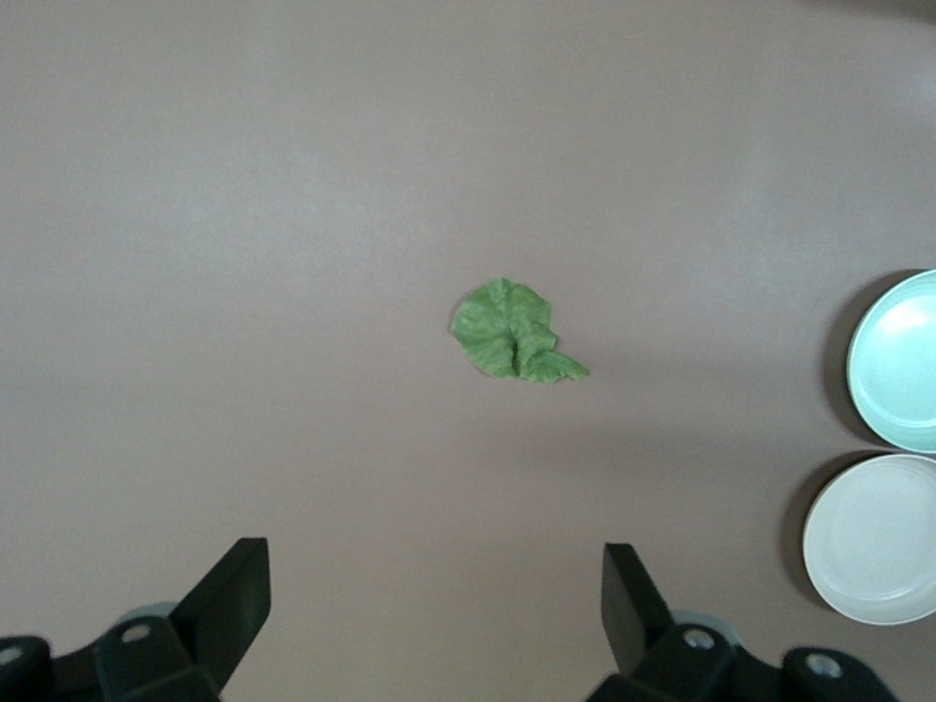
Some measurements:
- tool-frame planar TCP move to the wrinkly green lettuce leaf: 1.7 inches right; 1.8 inches up
